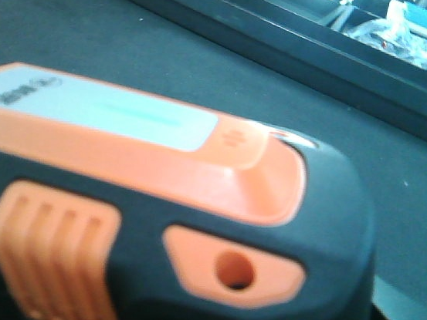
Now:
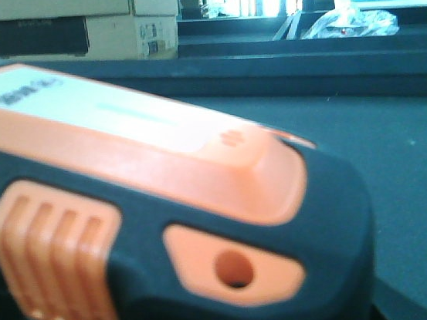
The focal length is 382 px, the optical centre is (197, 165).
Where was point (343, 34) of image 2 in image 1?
[382, 47]
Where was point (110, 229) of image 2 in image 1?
moved
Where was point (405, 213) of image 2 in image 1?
[374, 245]
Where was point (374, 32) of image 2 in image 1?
[412, 60]
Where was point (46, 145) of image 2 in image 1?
moved
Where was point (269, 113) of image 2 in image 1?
[291, 98]
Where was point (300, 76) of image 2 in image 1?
[334, 75]
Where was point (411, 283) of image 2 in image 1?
hidden
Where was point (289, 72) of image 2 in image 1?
[326, 66]
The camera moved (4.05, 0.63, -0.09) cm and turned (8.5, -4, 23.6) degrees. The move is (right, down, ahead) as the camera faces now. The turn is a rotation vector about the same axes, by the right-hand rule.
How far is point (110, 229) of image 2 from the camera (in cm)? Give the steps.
Match in image 1: it moved, so can't triangulate
Depth ~ 6.0 cm
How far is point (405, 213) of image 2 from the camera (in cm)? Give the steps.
Match in image 1: (374, 245)
Lens distortion: small
Corrected for the turn = (374, 245) rotated by (-8.5, 4, -23.6) degrees = (443, 219)
Disparity in x = 443 - 405 = 38 px
Pixels from centre = 443 - 197 = 246 px
Depth = (focal length * move right - pixels from centre * move ahead) / disparity = (382 * 4.05 - 246 * (-0.09)) / 38 = (1547.1 - (-22.14)) / 38 = 1569.24 / 38 = 41.3 cm
